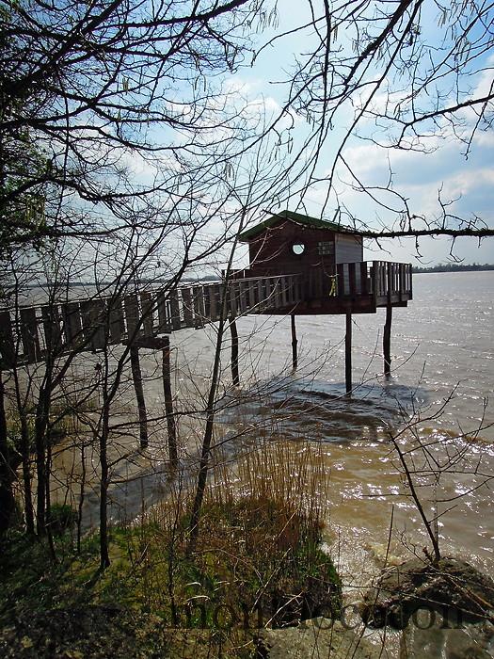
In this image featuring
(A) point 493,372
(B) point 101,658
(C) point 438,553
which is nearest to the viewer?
(B) point 101,658

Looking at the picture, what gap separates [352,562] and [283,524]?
3.72ft

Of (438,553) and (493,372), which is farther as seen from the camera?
(493,372)

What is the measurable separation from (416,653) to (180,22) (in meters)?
4.27

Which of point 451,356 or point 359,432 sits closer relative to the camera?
point 359,432

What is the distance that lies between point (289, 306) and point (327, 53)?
12.8 meters

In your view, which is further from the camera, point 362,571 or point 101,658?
point 362,571

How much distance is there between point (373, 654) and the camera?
2.63m

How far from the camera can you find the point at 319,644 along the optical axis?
2568 millimetres

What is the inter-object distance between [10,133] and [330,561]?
4725 millimetres

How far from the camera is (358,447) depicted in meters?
9.31

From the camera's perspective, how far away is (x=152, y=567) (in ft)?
12.0

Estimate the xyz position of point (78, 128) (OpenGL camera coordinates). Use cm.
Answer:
(-135, 161, -347)

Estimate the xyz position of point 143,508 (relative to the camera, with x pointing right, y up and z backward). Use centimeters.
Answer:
(-93, -162, -390)

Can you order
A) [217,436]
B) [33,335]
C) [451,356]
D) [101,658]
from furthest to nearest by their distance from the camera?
[451,356] → [217,436] → [33,335] → [101,658]

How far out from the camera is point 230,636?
99.9 inches

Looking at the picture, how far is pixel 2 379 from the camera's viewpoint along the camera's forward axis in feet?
13.0

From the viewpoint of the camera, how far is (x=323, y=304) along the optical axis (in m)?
14.0

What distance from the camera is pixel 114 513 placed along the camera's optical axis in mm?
5977

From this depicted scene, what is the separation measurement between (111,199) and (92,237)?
1.31 ft

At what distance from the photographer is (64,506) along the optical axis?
444 cm

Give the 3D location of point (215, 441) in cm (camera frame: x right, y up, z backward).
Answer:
(-41, -148, -574)

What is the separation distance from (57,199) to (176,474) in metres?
2.84
